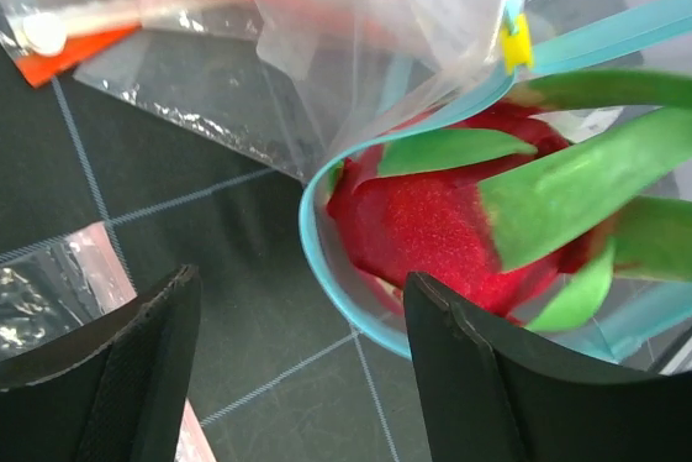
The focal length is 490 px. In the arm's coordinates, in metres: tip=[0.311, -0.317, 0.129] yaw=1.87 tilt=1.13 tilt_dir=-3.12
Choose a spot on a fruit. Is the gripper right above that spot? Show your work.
Fruit: pixel (436, 220)
Where the gripper would land: (193, 291)
Offset right in the image: about 0.050 m
Offset up in the image: about 0.023 m
Image right, in the arm's axes = (cos(yaw), sin(yaw)) = (cos(1.87), sin(1.87)) = (-0.295, 0.956)
Image up, in the arm's axes = (-sin(yaw), cos(yaw)) = (-0.956, -0.295)
Move = offset right * image right + offset up * image up = 0.050 * (-0.295, 0.956) + 0.023 * (-0.956, -0.295) = (-0.037, 0.041) m
New position = tip + move = (0.311, -0.317) + (-0.037, 0.041) = (0.274, -0.276) m
Length of the move = sqrt((-0.037)^2 + 0.041^2) = 0.055 m
Lined up (within 0.02 m)? 0.055 >= 0.02, so no
